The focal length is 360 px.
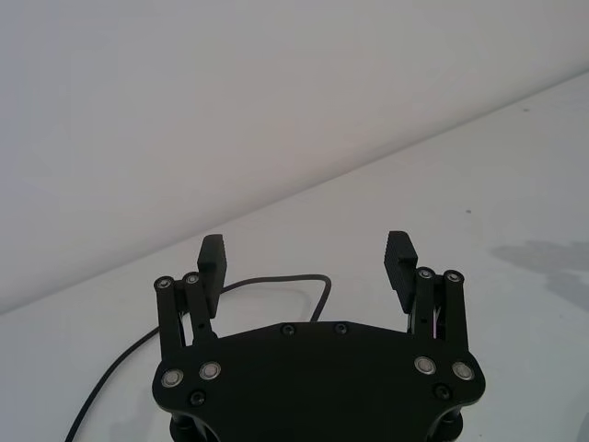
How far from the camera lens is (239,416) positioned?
10.0 centimetres

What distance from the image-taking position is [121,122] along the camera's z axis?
39.5 cm

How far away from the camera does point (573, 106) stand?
2.070 feet

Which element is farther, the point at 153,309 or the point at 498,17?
the point at 498,17

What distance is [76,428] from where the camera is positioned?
0.316 metres

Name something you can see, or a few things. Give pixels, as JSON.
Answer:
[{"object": "cable", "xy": [275, 279]}]

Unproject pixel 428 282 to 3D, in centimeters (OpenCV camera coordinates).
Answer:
(5.7, 2.5, 15.2)

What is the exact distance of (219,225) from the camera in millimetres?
497

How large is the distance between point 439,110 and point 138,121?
47.3cm

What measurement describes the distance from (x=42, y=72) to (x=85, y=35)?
0.055 m

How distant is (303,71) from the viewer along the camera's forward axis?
0.473 meters

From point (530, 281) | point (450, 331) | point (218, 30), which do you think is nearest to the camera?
point (450, 331)

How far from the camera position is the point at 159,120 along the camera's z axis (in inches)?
16.23

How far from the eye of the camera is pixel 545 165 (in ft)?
1.612

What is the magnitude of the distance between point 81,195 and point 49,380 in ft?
0.655

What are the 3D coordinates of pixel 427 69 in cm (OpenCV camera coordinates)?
(21.1, -24.1, 56.8)

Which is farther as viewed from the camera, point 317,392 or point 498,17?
point 498,17

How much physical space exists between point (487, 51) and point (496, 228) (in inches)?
15.10
